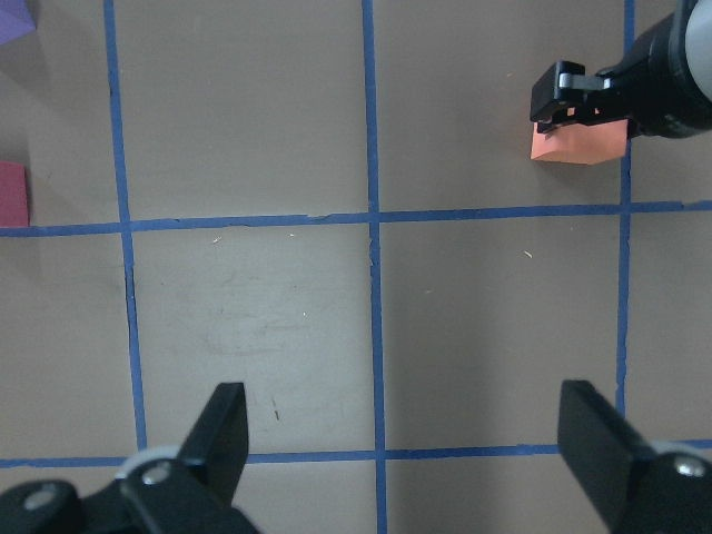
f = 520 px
> depth of the orange block near x=579, y=142
The depth is 43.2 centimeters.
> Relative to the gripper's current aim, how far over and up or down is the orange block near x=579, y=142?
Just 16.0 centimeters to the right and 8.2 centimeters up.
